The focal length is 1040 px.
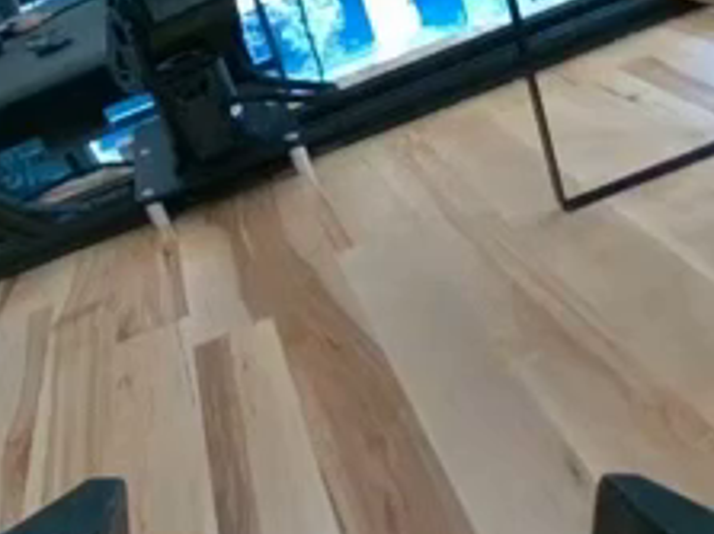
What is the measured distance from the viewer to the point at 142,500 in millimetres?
425

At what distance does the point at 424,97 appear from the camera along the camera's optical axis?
0.759m

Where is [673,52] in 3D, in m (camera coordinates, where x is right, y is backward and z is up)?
(0.203, -0.700, 0.137)

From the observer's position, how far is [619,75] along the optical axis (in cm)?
69.7

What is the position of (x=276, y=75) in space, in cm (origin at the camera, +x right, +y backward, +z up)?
(-6.8, -87.1, 15.8)

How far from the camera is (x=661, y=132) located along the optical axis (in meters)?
0.595

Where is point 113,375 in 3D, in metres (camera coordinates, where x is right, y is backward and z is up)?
(-0.129, -0.540, -0.058)

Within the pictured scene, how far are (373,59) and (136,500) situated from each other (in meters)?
0.563

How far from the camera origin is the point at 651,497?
0.329 feet

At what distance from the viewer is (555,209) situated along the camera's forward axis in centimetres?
55.1

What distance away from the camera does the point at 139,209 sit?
29.01 inches

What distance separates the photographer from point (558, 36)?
773 millimetres

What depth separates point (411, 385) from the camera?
441 millimetres

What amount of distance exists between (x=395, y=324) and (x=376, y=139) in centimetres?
27.7
